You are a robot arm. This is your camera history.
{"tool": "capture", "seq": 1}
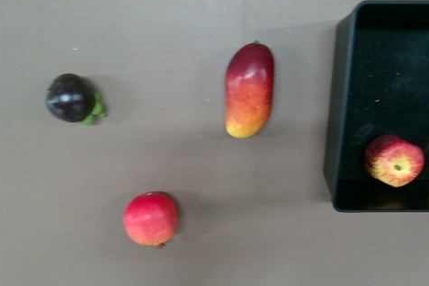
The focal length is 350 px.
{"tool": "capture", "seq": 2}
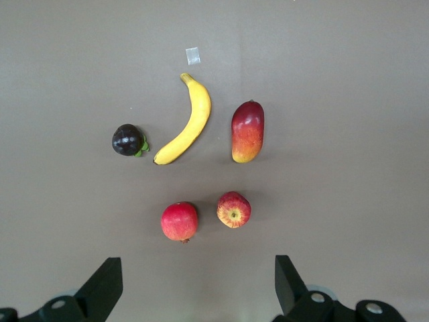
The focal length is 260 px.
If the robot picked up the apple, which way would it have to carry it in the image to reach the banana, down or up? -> up
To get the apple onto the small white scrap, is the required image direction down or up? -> up
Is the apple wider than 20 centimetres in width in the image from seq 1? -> no
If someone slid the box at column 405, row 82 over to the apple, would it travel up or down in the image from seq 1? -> down
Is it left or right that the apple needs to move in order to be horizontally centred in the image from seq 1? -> left
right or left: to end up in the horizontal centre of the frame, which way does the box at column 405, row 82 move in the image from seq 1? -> left
